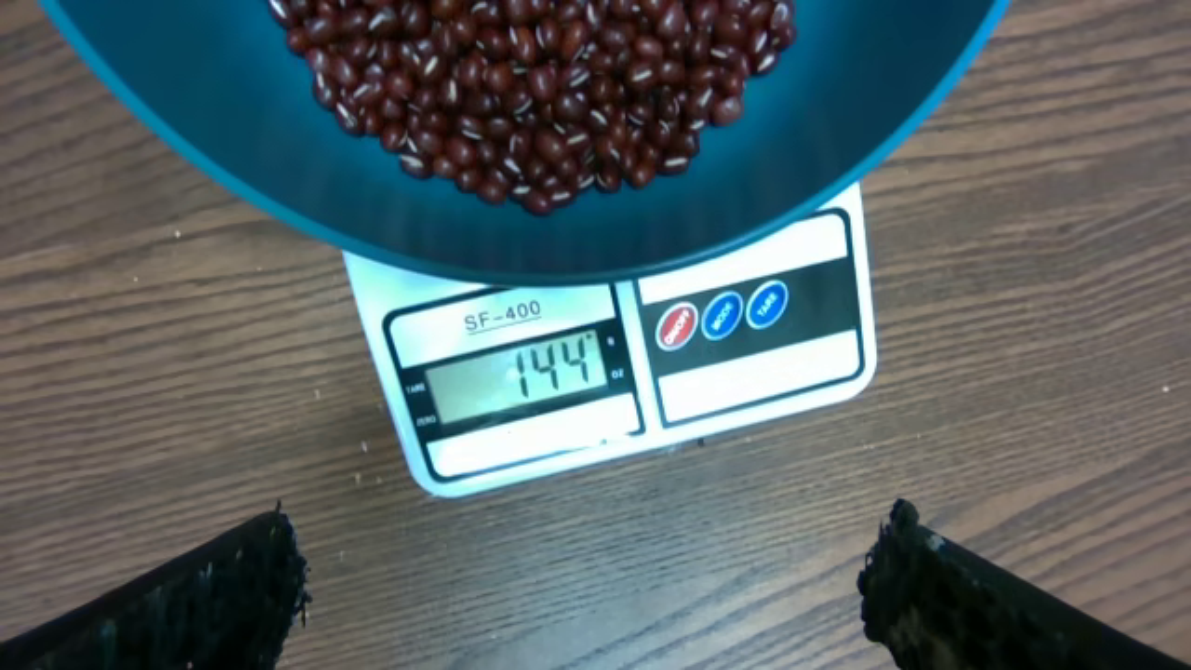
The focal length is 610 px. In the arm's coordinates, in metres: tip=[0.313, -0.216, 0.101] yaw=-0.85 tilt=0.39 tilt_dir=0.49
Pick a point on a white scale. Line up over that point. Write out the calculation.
White scale: at (548, 380)
Spot straight below the gripper: (568, 421)
Error right in the picture ≈ -0.007 m
Error up in the picture ≈ 0.014 m
Picture right, in the arm's axes = (cos(yaw), sin(yaw)) = (cos(-0.85), sin(-0.85)) = (0.660, -0.751)
Picture up, in the arm's axes = (-sin(yaw), cos(yaw)) = (0.751, 0.660)
Move = error right × picture right + error up × picture up = -0.007 × (0.660, -0.751) + 0.014 × (0.751, 0.660) = (0.006, 0.014) m
Target = tip + move = (0.313, -0.216) + (0.006, 0.014) = (0.319, -0.202) m
Distance to move = √(0.006² + 0.014²) = 0.015 m
Lined up to begin with (within 0.02 m)? 0.015 < 0.02, so yes
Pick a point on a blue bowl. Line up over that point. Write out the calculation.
Blue bowl: at (192, 58)
Spot straight below the gripper: (568, 421)
Error right in the picture ≈ -0.071 m
Error up in the picture ≈ 0.083 m
Picture right, in the arm's axes = (cos(yaw), sin(yaw)) = (cos(-0.85), sin(-0.85)) = (0.660, -0.751)
Picture up, in the arm's axes = (-sin(yaw), cos(yaw)) = (0.751, 0.660)
Move = error right × picture right + error up × picture up = -0.071 × (0.660, -0.751) + 0.083 × (0.751, 0.660) = (0.015, 0.108) m
Target = tip + move = (0.313, -0.216) + (0.015, 0.108) = (0.328, -0.108) m
Distance to move = √(0.015² + 0.108²) = 0.109 m
Lined up to begin with (within 0.02 m)? 0.109 ≥ 0.02, so no
